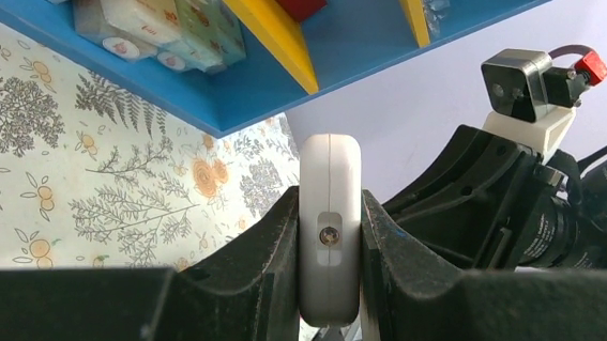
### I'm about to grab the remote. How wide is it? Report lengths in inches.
0.6 inches, roughly.

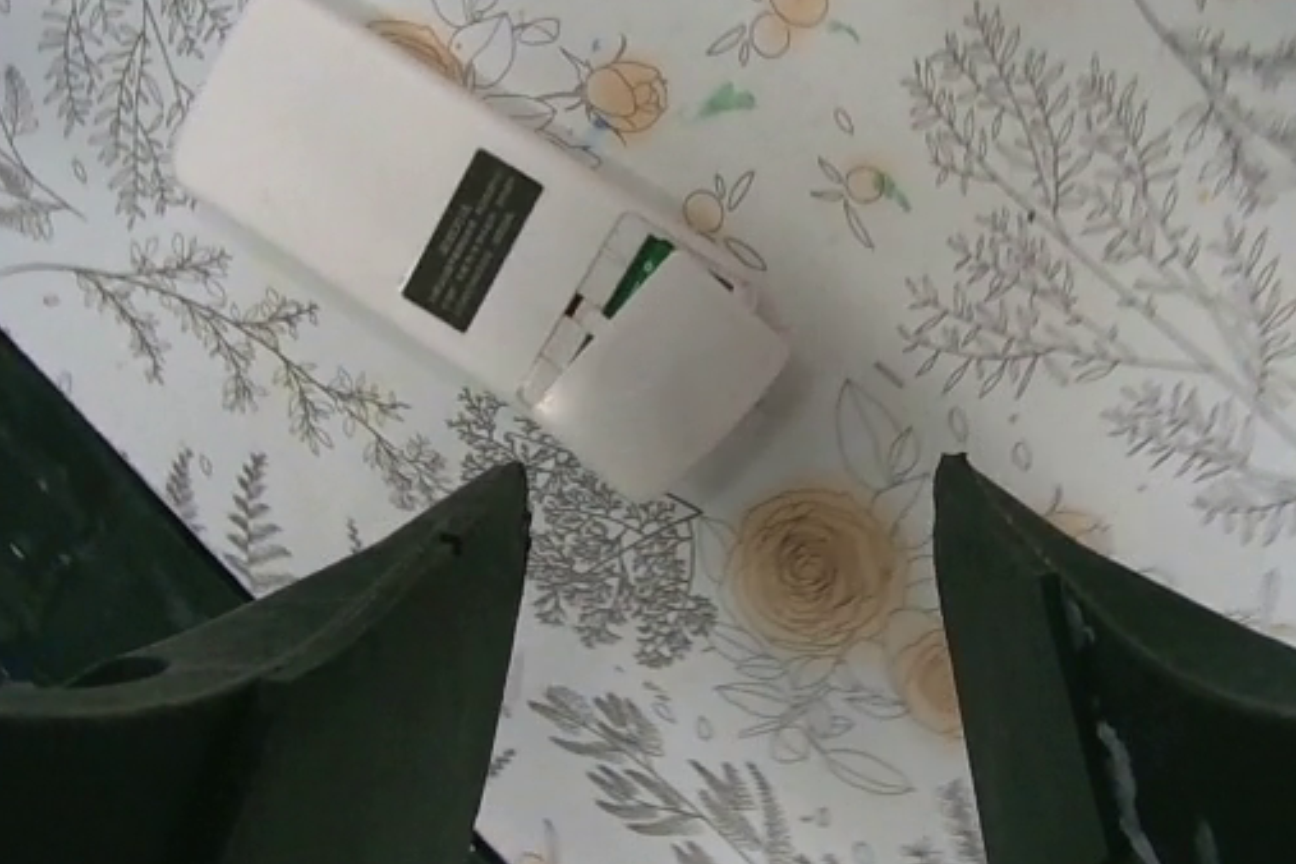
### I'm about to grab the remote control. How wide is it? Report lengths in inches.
2.1 inches, roughly.

